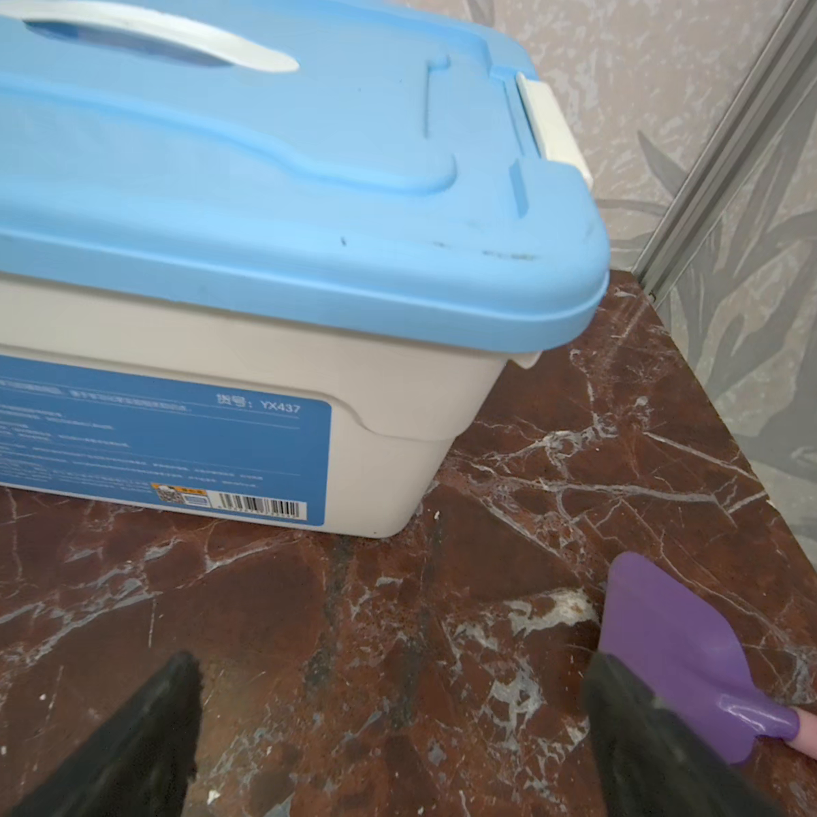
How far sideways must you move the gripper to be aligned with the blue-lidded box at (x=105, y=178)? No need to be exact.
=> That's 69 millimetres to the left.
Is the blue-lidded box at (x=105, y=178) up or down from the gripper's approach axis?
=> Shift up.
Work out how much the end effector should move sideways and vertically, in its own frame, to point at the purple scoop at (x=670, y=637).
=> The gripper should go 146 millimetres to the right and 114 millimetres down.
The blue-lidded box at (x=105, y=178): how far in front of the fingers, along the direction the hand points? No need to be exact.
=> Approx. 67 millimetres.
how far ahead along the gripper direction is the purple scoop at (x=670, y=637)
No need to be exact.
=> 97 millimetres.
